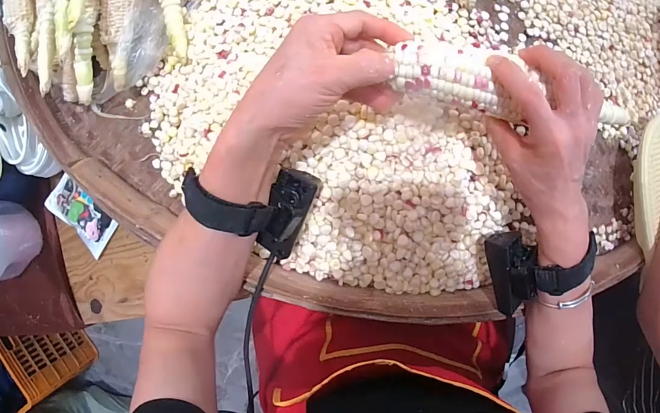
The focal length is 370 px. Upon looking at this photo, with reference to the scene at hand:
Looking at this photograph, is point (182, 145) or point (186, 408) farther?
point (182, 145)

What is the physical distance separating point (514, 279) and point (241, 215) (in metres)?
0.225

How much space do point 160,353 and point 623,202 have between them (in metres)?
0.498

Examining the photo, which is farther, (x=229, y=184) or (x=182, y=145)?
(x=182, y=145)

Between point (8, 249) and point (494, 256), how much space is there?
1.720ft

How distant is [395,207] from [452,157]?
7.0 centimetres

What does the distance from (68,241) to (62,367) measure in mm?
800

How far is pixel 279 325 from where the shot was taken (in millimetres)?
438

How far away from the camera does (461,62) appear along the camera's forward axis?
216mm

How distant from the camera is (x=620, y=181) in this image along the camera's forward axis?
331 millimetres

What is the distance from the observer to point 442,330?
1.408ft

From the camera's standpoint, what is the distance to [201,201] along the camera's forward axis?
0.238m

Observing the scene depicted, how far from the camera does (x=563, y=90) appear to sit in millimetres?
191

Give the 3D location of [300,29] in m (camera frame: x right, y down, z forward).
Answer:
(-0.016, -0.109, 0.210)

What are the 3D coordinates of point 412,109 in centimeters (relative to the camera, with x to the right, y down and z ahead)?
(7.4, -8.5, 31.4)

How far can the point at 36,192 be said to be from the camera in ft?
1.398

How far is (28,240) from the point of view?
14.56 inches

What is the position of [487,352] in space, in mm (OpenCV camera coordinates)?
(210, 189, 428)

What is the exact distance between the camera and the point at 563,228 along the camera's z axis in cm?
23.7

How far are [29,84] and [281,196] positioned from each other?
0.330m
